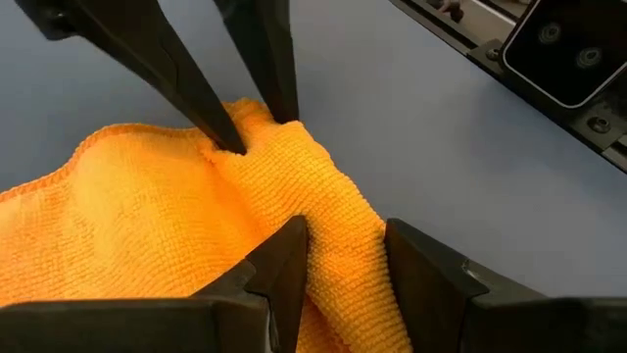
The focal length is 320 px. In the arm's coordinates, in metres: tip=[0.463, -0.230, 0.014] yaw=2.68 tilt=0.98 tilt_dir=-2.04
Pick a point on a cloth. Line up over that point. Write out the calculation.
Cloth: at (131, 226)
Going straight down, the gripper lands at: (345, 236)
Gap right in the picture ~ -0.081 m
Gap up in the picture ~ 0.009 m
Picture right, in the arm's axes = (cos(yaw), sin(yaw)) = (cos(2.68), sin(2.68)) = (-0.895, 0.445)
Picture up, in the arm's axes = (-sin(yaw), cos(yaw)) = (-0.445, -0.895)
Move = gap right * picture right + gap up * picture up = -0.081 * (-0.895, 0.445) + 0.009 * (-0.445, -0.895) = (0.068, -0.044) m
Target = tip + move = (0.463, -0.230) + (0.068, -0.044) = (0.531, -0.274) m
Distance to move = sqrt(0.068**2 + (-0.044)**2) = 0.081 m
Lined up already (within 0.02 m)? 0.081 >= 0.02, so no
